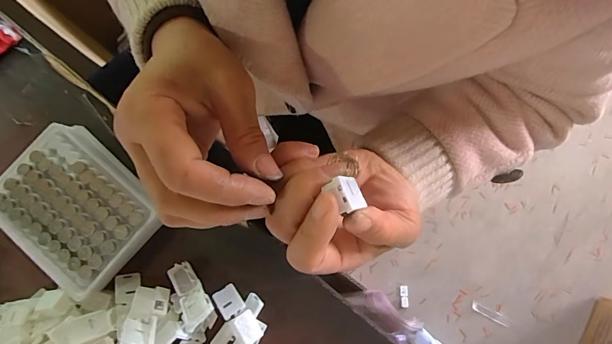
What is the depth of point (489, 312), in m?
0.980
